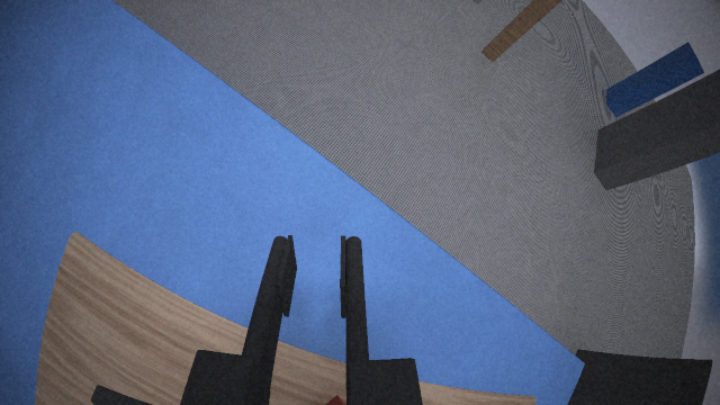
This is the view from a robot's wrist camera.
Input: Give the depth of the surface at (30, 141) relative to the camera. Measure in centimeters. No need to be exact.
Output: 16 cm
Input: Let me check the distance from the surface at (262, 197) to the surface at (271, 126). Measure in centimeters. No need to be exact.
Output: 6 cm
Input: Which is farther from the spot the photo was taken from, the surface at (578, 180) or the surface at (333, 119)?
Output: the surface at (578, 180)
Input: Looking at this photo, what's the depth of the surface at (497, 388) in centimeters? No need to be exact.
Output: 25 cm
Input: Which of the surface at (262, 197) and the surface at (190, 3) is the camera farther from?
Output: the surface at (190, 3)
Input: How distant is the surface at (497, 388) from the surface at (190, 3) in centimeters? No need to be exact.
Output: 157 cm
